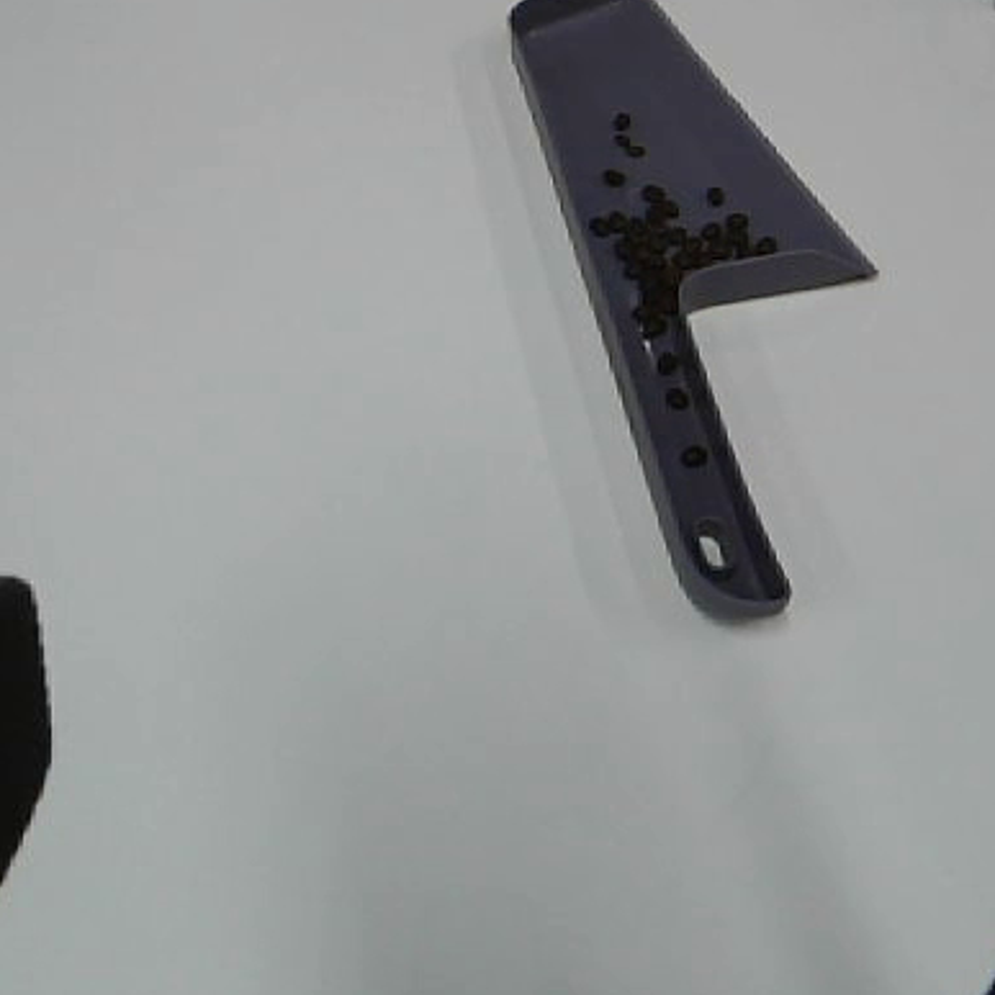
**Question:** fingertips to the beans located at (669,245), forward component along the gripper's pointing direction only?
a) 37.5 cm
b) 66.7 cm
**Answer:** a)

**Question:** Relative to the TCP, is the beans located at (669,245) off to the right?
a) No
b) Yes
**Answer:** b)

